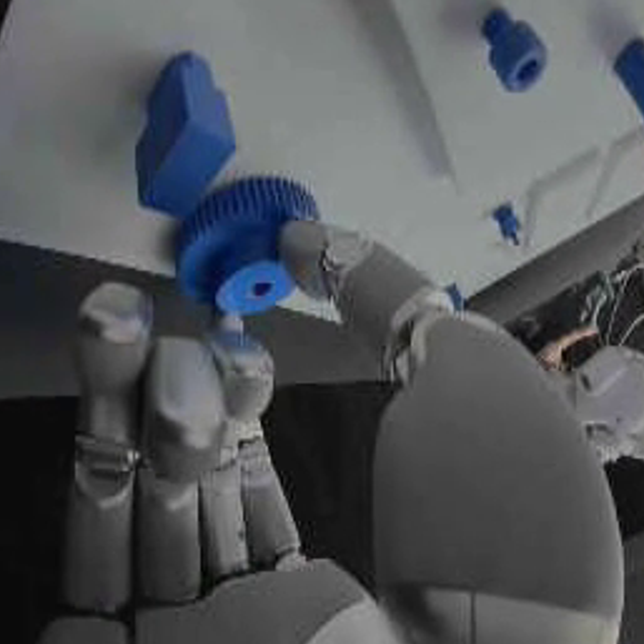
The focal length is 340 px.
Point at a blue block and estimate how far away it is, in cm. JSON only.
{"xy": [189, 139], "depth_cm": 5.7}
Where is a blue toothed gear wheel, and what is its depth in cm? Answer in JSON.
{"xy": [229, 259], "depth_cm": 12.0}
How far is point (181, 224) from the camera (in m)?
0.115
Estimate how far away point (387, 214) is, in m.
0.157
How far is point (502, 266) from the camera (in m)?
0.297
